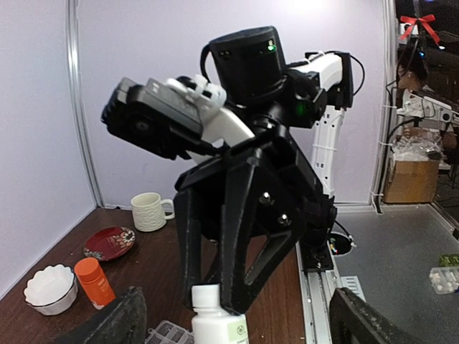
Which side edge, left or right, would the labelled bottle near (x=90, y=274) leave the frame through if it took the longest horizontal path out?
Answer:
right
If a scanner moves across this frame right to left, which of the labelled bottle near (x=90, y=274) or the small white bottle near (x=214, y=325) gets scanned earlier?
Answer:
the small white bottle
